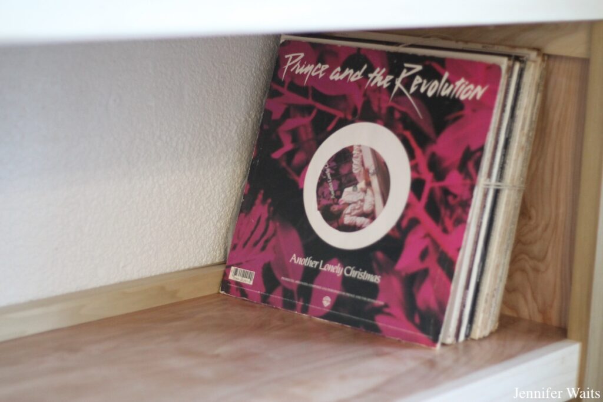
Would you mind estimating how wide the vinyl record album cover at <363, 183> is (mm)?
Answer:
~312 mm
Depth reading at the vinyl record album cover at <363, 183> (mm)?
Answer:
~1160 mm
